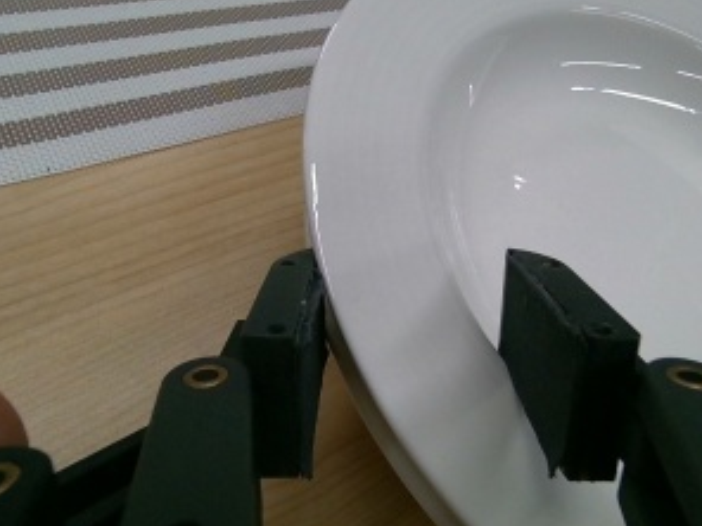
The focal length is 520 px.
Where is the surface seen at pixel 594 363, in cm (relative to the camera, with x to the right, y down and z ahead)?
(3.2, 1.3, 6.6)

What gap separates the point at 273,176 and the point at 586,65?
11.2cm

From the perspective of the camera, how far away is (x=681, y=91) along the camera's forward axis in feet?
0.569

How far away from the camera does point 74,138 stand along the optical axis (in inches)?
6.56

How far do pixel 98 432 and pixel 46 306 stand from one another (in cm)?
3.8

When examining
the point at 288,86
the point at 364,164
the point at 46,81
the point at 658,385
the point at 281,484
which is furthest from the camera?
the point at 288,86

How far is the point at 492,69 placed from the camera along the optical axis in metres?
0.152

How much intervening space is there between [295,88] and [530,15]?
0.091m

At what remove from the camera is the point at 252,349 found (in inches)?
2.75

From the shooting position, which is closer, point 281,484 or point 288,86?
point 281,484

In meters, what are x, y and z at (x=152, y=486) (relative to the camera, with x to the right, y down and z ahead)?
(-0.020, 0.022, 0.052)

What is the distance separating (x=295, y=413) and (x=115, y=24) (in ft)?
0.630

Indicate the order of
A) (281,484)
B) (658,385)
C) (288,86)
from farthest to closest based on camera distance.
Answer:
1. (288,86)
2. (281,484)
3. (658,385)

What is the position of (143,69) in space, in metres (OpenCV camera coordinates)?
(-0.076, -0.071, 0.191)

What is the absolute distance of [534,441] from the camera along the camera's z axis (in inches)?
3.28

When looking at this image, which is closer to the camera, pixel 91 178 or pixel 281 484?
pixel 281 484

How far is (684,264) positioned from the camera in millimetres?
161

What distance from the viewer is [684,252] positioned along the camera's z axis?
16.4 cm

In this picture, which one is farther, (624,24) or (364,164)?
(624,24)

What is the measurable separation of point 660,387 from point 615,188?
12.5cm

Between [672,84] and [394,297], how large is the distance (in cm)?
14.9

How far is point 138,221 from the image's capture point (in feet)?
0.509

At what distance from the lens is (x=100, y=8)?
205 millimetres
